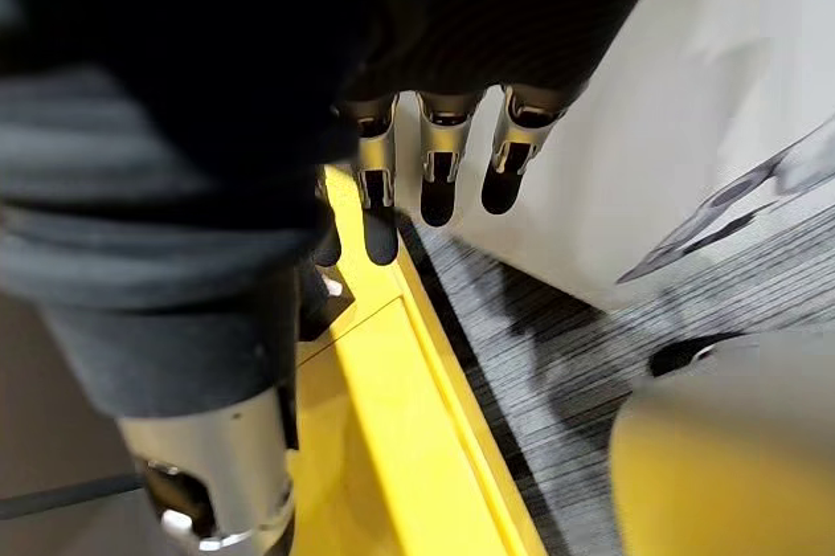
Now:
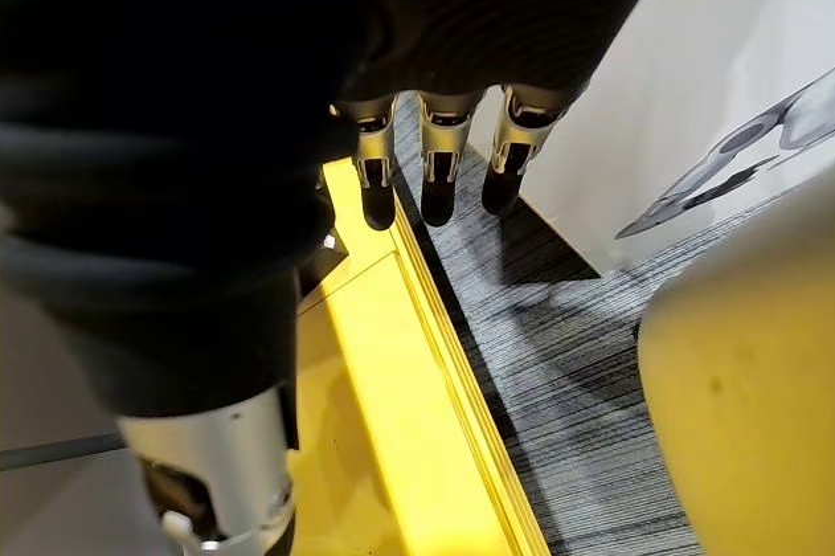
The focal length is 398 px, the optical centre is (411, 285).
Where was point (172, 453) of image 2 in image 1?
on the gripper
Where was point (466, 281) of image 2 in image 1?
[474, 317]
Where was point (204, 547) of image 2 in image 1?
on the gripper
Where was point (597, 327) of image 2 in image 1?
[608, 364]
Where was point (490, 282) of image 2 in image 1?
[498, 319]
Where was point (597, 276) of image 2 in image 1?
[606, 312]
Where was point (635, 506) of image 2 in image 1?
hidden
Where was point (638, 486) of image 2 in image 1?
hidden
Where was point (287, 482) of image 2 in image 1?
on the gripper
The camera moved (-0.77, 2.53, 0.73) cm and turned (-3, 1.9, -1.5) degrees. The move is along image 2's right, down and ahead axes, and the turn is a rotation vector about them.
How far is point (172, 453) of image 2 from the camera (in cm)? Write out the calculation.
Same point in image 1: it moves with the camera, so can't triangulate
Depth ≈ 5.8 cm
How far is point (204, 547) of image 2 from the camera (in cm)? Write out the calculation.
Same point in image 1: it moves with the camera, so can't triangulate
Depth ≈ 6.7 cm
